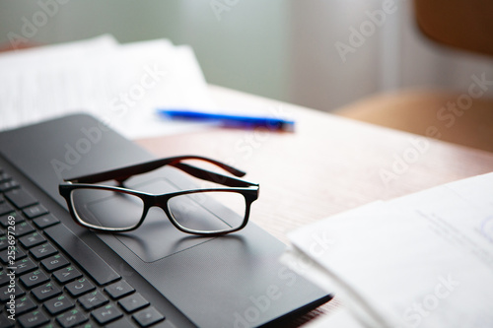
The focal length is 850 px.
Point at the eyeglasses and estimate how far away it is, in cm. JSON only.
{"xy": [172, 203], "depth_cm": 61.6}
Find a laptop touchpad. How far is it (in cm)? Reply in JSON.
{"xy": [152, 227], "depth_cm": 59.1}
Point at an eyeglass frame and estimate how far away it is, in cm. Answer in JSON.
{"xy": [165, 197], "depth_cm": 58.5}
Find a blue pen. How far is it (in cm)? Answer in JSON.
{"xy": [230, 119], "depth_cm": 81.8}
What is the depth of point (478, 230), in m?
0.506
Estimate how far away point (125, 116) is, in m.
0.836
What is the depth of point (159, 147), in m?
0.772
